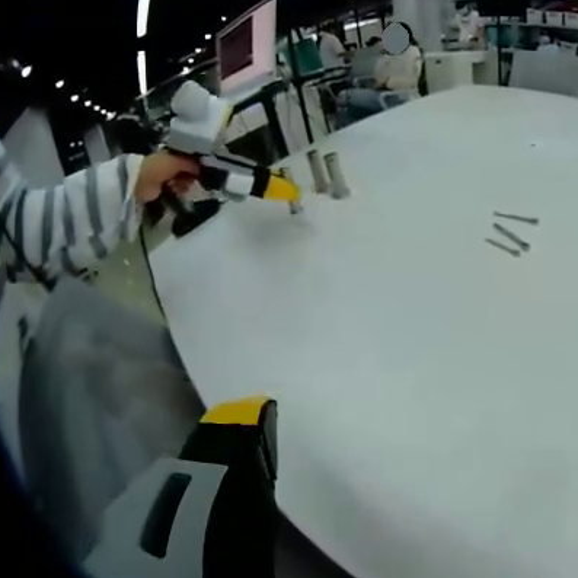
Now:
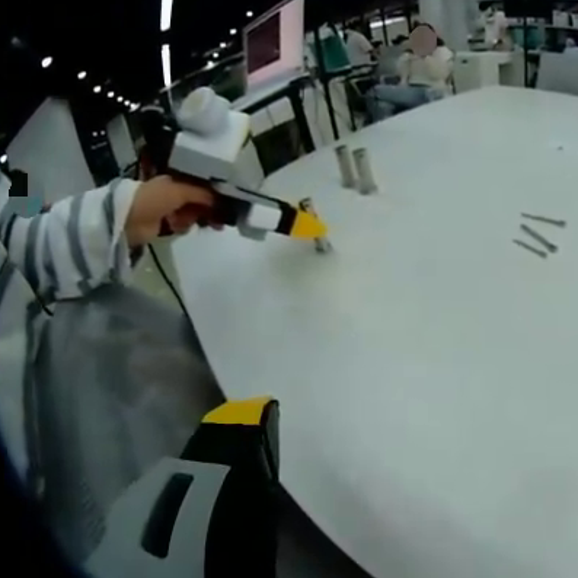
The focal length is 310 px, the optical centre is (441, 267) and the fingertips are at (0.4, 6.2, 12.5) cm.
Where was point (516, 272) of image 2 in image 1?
[492, 271]
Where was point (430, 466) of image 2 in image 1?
[416, 467]
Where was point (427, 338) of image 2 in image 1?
[404, 339]
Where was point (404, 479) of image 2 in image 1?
[391, 481]
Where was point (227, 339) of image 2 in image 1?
[207, 342]
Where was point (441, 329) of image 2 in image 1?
[418, 331]
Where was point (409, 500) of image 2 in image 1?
[399, 501]
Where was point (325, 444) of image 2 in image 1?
[316, 445]
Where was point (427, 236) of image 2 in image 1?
[400, 238]
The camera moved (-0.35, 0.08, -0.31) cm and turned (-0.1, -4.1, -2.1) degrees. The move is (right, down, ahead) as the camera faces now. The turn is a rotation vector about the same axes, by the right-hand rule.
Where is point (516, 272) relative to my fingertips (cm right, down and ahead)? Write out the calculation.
Match in image 1: (492, 271)
Lens distortion: small
With the camera's turn undone = (492, 271) rotated by (0.1, 4.1, 2.1) degrees = (515, 273)
Shift in x = 515 − 516 = -1 px, too small to triangulate
Depth ≈ 27.8 cm
Right of the camera = (x − centre x) × depth ÷ focal length = (516 − 441) × 27.8 ÷ 310 = 6.7 cm
Down from the camera = (y − centre y) × depth ÷ focal length = (272 − 267) × 27.8 ÷ 310 = 0.4 cm
From the fingertips = (right, down, depth) − fingertips = (6.7, 0.4, 27.8) − (0.4, 6.2, 12.5) = (6.3, -5.8, 15.3) cm
Would closing now pinch that exact spot? no
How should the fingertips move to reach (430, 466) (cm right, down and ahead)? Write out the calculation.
Match in image 1: (416, 467)
Lens distortion: too large to triangulate
Depth ≈ 16.0 cm
Right of the camera ≈ -0.7 cm
Down from the camera ≈ 12.1 cm
From the fingertips = (right, down, depth) − fingertips = (-0.7, 12.1, 16.0) − (0.4, 6.2, 12.5) = (-1.1, 5.9, 3.5) cm
Would closing now pinch that exact spot? no
